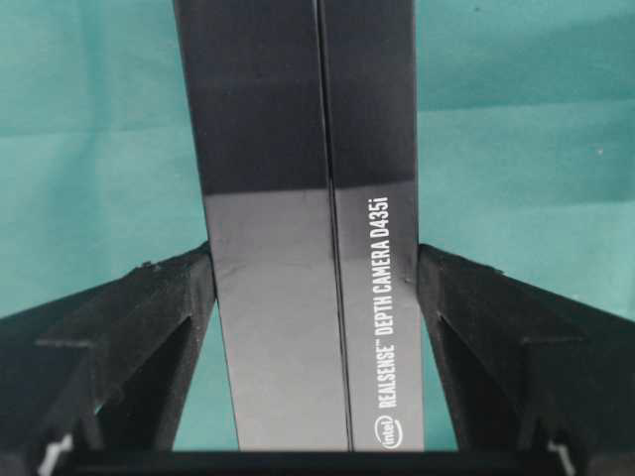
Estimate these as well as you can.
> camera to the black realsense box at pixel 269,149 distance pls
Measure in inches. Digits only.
5.7
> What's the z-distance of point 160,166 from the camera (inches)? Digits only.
11.5
